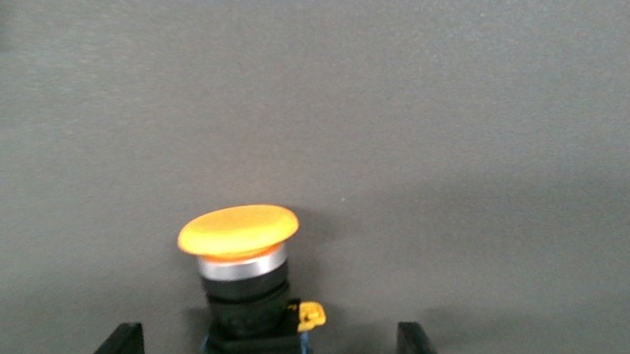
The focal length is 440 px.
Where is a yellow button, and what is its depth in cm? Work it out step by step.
Pixel: (240, 233)
Edges: (177, 240), (297, 225)
Apparent size = √((297 − 177)² + (240 − 225)²) = 121 px
Actual size ≈ 4.1 cm
Distance = focal length × actual size ÷ apparent size = 440 × 4.1 ÷ 121 = 14.9 cm
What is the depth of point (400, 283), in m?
0.16
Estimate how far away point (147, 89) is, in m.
0.16
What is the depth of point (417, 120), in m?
0.15
